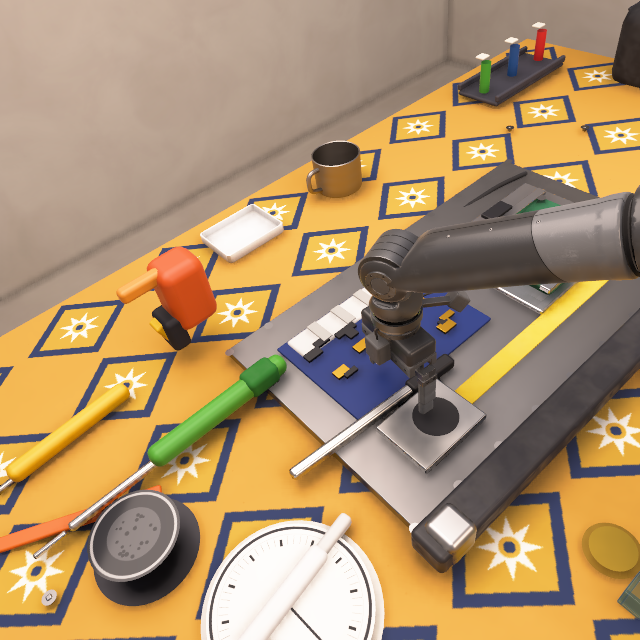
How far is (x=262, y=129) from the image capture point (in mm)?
2859

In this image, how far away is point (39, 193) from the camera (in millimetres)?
2305

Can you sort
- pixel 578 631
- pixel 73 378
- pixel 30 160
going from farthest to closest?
pixel 30 160 > pixel 73 378 > pixel 578 631

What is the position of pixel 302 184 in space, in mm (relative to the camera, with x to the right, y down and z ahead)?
(-42, -329, 1377)

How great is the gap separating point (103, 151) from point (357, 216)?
62.28 inches

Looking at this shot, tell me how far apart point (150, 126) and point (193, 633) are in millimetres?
2229

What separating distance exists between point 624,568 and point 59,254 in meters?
2.424

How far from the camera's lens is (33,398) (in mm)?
1011

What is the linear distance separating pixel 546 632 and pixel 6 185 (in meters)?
2.321

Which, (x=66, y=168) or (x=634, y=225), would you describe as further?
(x=66, y=168)

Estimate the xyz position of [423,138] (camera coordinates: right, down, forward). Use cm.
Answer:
(26.4, -46.3, 145.0)

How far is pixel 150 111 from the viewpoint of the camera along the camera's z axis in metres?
2.437

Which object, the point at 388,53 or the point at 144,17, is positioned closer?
the point at 144,17

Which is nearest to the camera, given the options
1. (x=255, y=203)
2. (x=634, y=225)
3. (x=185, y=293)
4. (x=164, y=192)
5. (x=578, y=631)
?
(x=634, y=225)

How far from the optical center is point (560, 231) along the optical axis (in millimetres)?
523

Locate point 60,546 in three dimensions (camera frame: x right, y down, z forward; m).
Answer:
(-0.370, 0.323, 0.809)

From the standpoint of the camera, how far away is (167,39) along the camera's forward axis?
91.87 inches

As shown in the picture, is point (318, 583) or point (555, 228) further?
point (318, 583)

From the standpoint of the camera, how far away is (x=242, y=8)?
2.477 metres

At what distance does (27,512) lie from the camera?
0.854 meters

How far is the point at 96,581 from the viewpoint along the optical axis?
0.763 m

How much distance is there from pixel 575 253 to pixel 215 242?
87.9cm

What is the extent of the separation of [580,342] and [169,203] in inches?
87.35
